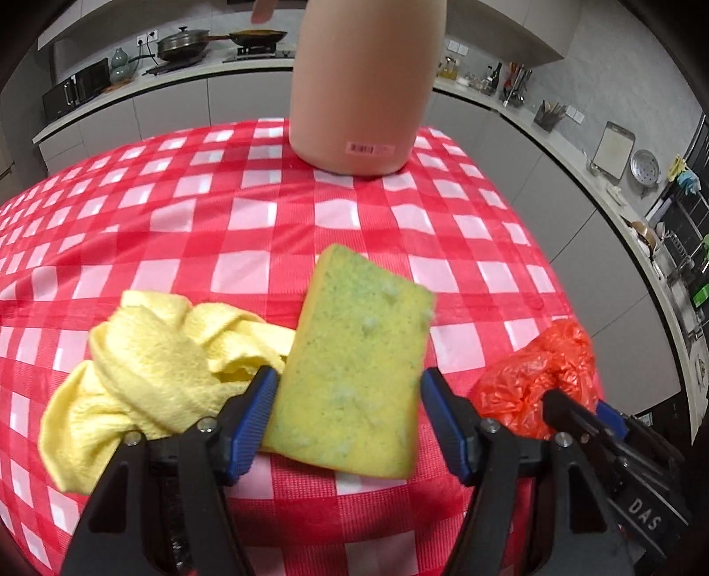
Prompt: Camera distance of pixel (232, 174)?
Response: approximately 21.1 cm

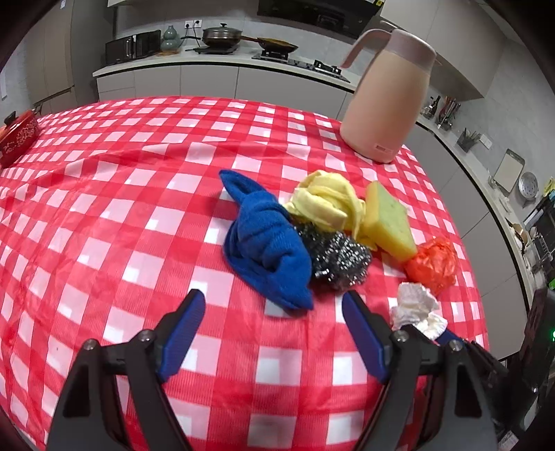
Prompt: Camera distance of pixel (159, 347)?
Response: approximately 6.7 cm

